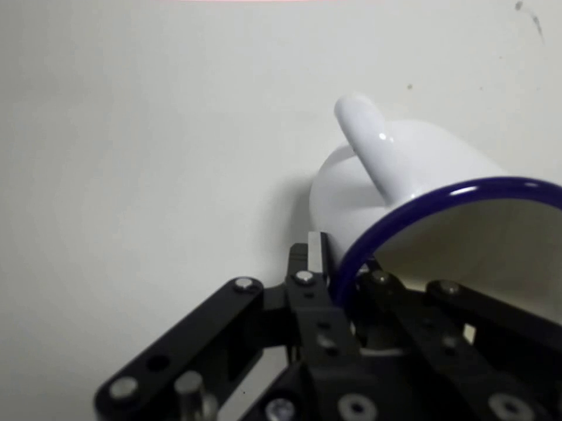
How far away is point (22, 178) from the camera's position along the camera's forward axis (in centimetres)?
21.7

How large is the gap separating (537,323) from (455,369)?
3.8cm

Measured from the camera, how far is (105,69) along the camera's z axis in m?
0.197

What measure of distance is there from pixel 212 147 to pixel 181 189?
29 millimetres

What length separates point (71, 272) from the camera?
24.3 centimetres

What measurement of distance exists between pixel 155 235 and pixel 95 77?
88 millimetres

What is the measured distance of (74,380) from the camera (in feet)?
0.920

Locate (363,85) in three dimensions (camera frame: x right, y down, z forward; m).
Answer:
(0.039, -0.060, 0.207)

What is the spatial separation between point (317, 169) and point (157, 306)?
0.418 ft

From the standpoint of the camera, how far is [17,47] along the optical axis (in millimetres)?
191

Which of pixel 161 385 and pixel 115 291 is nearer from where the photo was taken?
pixel 161 385

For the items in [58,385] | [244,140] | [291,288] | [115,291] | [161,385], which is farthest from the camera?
[58,385]

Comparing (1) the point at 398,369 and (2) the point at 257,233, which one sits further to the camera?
(2) the point at 257,233

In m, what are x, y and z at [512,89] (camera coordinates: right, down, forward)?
(0.110, -0.058, 0.212)

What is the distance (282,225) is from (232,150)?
0.167 ft

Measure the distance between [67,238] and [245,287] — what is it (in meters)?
0.153

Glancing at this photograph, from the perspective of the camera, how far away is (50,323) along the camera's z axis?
258mm

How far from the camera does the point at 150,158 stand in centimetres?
21.7

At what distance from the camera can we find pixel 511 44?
0.666 feet

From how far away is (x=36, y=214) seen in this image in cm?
22.6

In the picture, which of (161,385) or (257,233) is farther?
(257,233)

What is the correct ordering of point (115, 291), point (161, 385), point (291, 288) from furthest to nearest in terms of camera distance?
point (115, 291), point (291, 288), point (161, 385)

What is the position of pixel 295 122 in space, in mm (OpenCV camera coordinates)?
(7, -44, 214)
